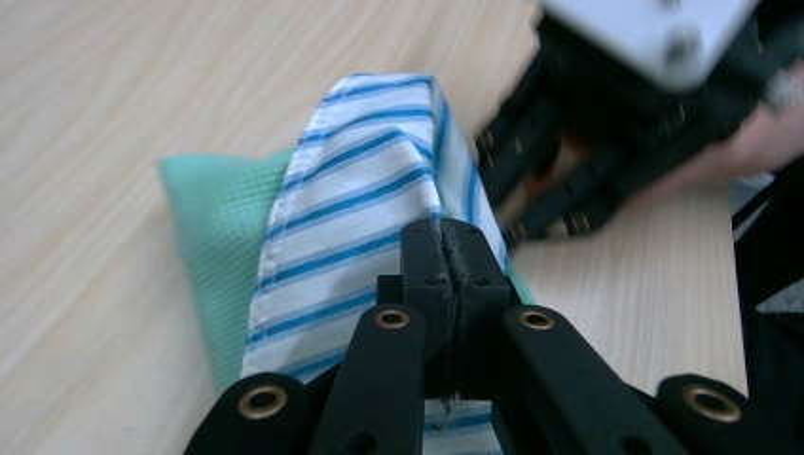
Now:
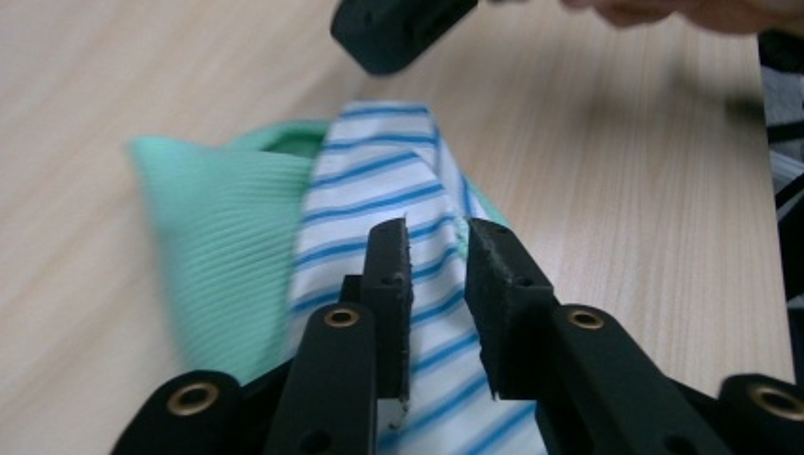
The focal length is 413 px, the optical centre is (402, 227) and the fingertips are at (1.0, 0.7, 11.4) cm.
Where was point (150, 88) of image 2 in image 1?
[184, 117]
